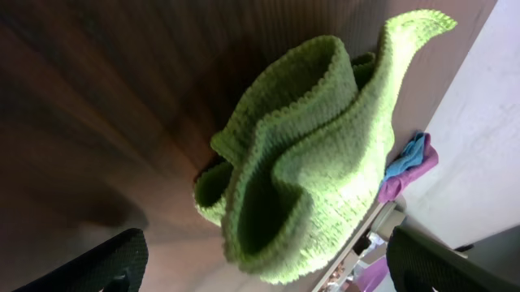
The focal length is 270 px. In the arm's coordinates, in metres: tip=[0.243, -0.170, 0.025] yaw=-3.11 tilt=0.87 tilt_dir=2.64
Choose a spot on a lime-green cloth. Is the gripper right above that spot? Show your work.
Lime-green cloth: pixel (304, 142)
Spot straight below the gripper: (213, 194)
Gap right in the image ≈ 0.027 m
Gap up in the image ≈ 0.028 m
Image right, in the arm's axes = (cos(yaw), sin(yaw)) = (cos(-3.11), sin(-3.11)) = (-1.000, -0.032)
Image up, in the arm's axes = (-sin(yaw), cos(yaw)) = (0.032, -1.000)
Move = gap right · image right + gap up · image up = 0.027 · (-1.000, -0.032) + 0.028 · (0.032, -1.000) = (-0.026, -0.029) m
Goal = tip + move = (0.243, -0.170) + (-0.026, -0.029) = (0.217, -0.199) m
Length of the move = √((-0.026)² + (-0.029)²) = 0.039 m
Lined up (within 0.02 m)? 0.039 ≥ 0.02, so no
